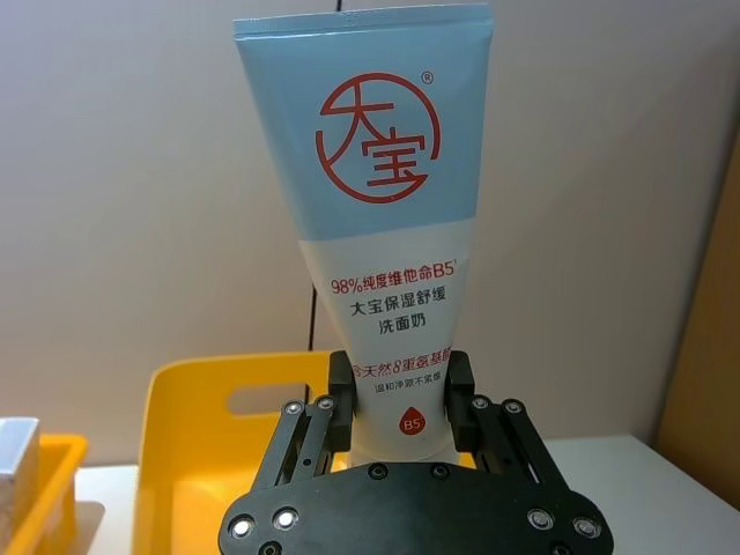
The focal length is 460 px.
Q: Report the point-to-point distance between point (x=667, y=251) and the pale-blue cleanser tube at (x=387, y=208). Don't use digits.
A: Forty-nine centimetres
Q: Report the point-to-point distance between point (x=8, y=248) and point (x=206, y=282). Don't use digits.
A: Fifteen centimetres
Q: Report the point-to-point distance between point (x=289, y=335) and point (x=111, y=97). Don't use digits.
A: Twenty-five centimetres
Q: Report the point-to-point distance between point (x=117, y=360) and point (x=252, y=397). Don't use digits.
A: Twelve centimetres
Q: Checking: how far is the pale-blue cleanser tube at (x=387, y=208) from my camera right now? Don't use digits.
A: Fourteen centimetres
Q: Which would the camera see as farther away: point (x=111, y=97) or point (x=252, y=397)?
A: Point (x=252, y=397)
